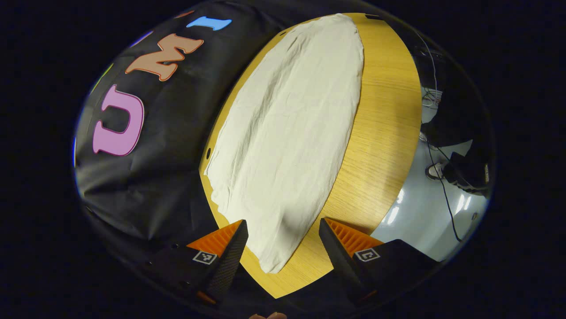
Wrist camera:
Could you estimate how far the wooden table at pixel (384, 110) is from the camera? 110 mm.
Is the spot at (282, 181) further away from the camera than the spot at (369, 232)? Yes.
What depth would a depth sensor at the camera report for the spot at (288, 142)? 200 mm.
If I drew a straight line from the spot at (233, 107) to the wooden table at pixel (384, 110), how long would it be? 451 mm.
